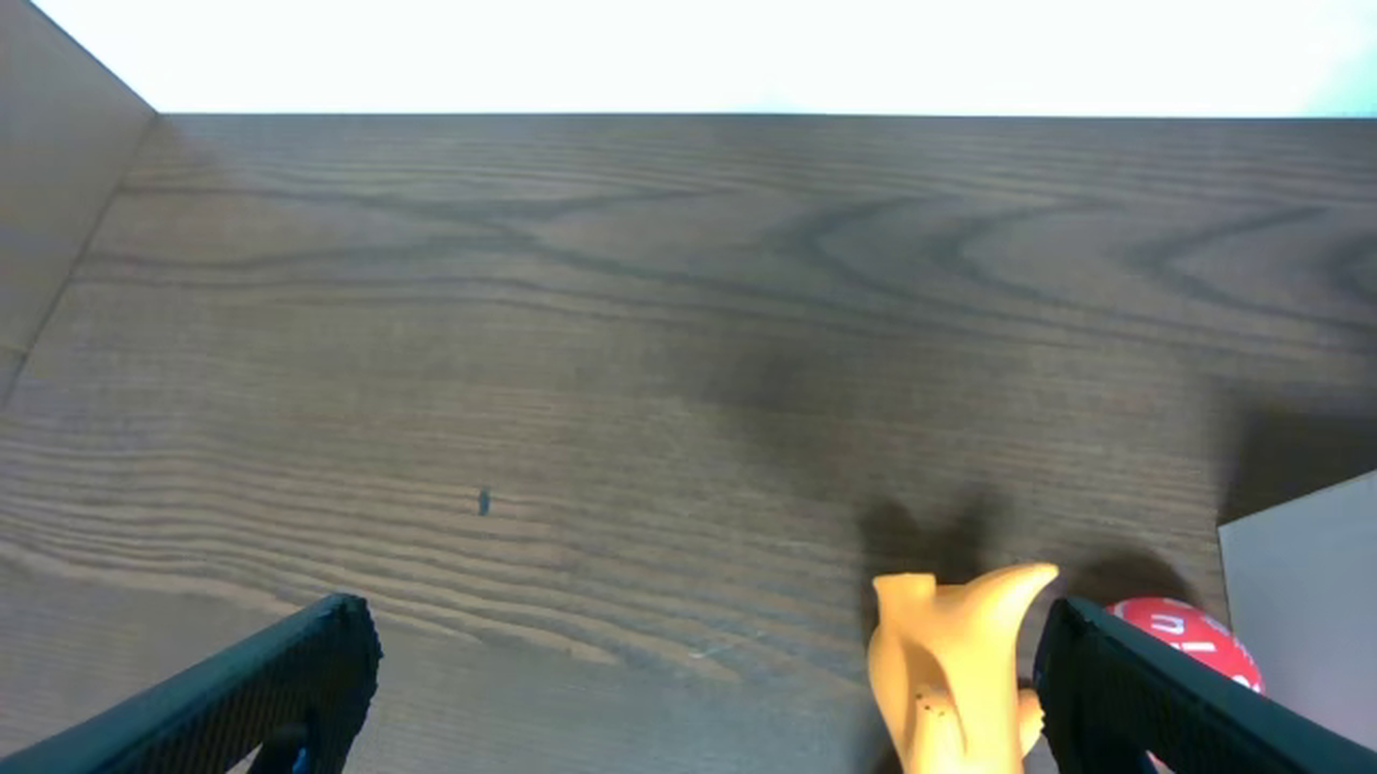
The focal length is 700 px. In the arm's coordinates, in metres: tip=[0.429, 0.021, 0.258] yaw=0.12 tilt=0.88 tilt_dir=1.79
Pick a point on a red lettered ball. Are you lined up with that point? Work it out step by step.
Red lettered ball: pixel (1165, 615)
Going straight down, the gripper lands at: (757, 680)
Gap right in the picture ≈ 0.163 m
Gap up in the picture ≈ 0.022 m
Picture right, in the arm's axes = (cos(yaw), sin(yaw)) = (cos(0.12), sin(0.12)) = (0.993, 0.120)
Picture up, in the arm's axes = (-sin(yaw), cos(yaw)) = (-0.120, 0.993)
Move = gap right × picture right + gap up × picture up = 0.163 × (0.993, 0.120) + 0.022 × (-0.120, 0.993) = (0.159, 0.041) m
New position = tip + move = (0.429, 0.021) + (0.159, 0.041) = (0.588, 0.062) m
Length of the move = √(0.159² + 0.041²) = 0.164 m
Lined up (within 0.02 m)? 0.164 ≥ 0.02, so no
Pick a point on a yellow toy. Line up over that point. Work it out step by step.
Yellow toy: pixel (962, 721)
Going straight down, the gripper lands at: (757, 680)
Gap right in the picture ≈ 0.078 m
Gap up in the picture ≈ -0.015 m
Picture right, in the arm's axes = (cos(yaw), sin(yaw)) = (cos(0.12), sin(0.12)) = (0.993, 0.120)
Picture up, in the arm's axes = (-sin(yaw), cos(yaw)) = (-0.120, 0.993)
Move = gap right × picture right + gap up × picture up = 0.078 × (0.993, 0.120) + (-0.015) × (-0.120, 0.993) = (0.079, -0.006) m
New position = tip + move = (0.429, 0.021) + (0.079, -0.006) = (0.508, 0.015) m
Length of the move = √(0.079² + (-0.006)²) = 0.079 m
Lined up before moving (within 0.02 m)? 0.079 ≥ 0.02, so no
